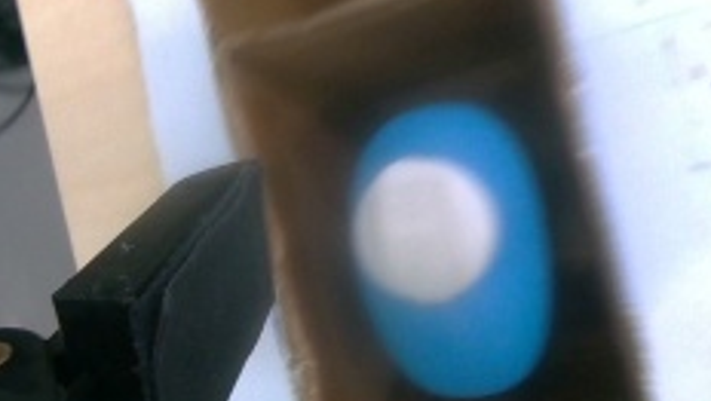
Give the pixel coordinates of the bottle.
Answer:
(473, 316)

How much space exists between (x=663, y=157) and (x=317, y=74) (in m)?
0.180

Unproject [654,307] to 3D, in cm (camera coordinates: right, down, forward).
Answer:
(14.8, 5.3, 31.4)

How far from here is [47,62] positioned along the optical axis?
438mm

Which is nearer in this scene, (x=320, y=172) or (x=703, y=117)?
(x=320, y=172)

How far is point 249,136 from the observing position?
0.202 m

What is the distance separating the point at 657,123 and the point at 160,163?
10.99 inches

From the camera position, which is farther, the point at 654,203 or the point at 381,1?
the point at 654,203

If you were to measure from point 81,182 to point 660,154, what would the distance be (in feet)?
1.107

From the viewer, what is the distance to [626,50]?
1.037ft

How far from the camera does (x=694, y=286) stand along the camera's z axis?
1.011 feet

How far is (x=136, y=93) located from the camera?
0.415 meters

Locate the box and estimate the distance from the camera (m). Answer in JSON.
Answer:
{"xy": [292, 41], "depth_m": 0.212}

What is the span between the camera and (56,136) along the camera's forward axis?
0.437m

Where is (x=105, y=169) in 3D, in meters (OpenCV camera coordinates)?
(-0.148, -0.019, 0.425)

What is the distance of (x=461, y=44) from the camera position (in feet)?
0.848

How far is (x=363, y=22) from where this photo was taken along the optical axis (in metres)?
0.212

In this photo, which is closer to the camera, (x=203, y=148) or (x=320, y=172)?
(x=320, y=172)

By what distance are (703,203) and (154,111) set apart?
30.6 centimetres
